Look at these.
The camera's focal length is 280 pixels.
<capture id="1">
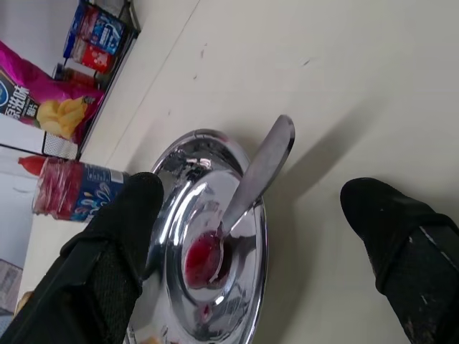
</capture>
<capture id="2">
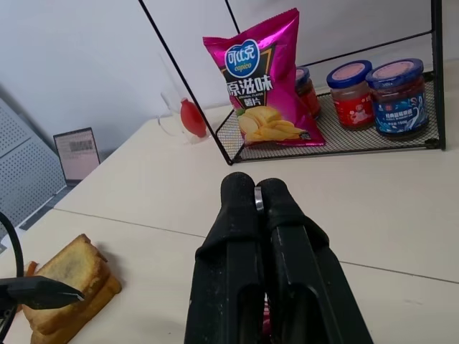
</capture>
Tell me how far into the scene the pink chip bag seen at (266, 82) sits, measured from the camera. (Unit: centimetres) Somewhere near 35.8 cm.
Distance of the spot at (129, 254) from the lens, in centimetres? It's roughly 40.1 cm from the lens.
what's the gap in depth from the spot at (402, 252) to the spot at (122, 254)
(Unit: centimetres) By about 16.5 cm.
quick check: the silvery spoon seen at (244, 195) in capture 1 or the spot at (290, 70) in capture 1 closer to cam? The silvery spoon seen at (244, 195) in capture 1 is in front.
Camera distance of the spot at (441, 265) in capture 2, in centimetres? I'd say 22.2 cm.
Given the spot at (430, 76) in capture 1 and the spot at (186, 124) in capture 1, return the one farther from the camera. The spot at (186, 124) in capture 1.
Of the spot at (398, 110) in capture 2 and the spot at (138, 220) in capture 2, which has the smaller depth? The spot at (398, 110) in capture 2, it seems.
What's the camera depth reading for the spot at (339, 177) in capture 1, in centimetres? 11.0 cm, roughly.
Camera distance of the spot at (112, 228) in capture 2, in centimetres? That's 47.5 cm.
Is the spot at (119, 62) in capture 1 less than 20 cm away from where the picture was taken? No
